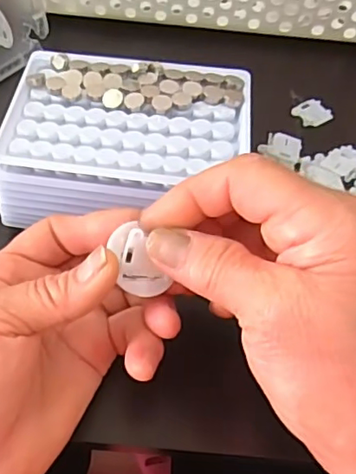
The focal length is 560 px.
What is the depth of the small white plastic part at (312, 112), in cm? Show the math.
Endpoints: (290, 112), (332, 113)
Physical size ≈ 2.8 cm
Size in the image = √((332 − 290)² + (113 − 112)²) = 42 px
Distance from the camera = focal length × physical size ÷ size in the image = 560 × 2.8 ÷ 42 = 37.3 cm
